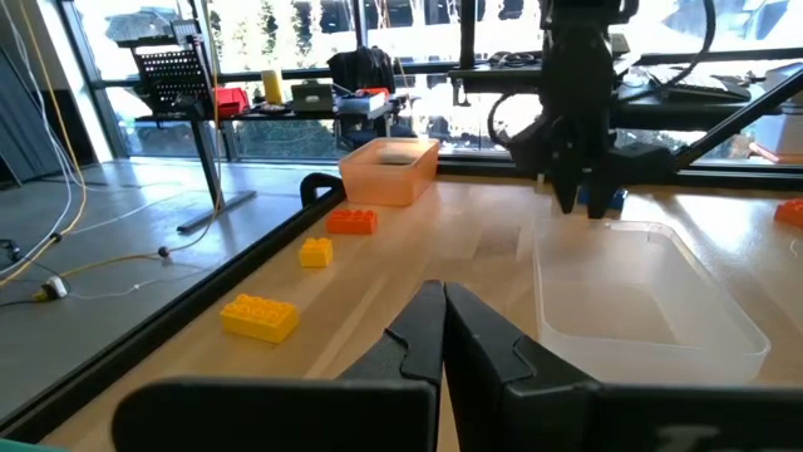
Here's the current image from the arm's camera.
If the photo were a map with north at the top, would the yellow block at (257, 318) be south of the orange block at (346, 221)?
Yes.
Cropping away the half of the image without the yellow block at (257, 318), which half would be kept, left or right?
Left.
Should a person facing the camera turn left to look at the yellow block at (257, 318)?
No.
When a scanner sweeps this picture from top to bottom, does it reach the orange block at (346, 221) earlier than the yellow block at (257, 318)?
Yes.
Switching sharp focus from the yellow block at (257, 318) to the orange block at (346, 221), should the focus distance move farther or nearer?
Farther.
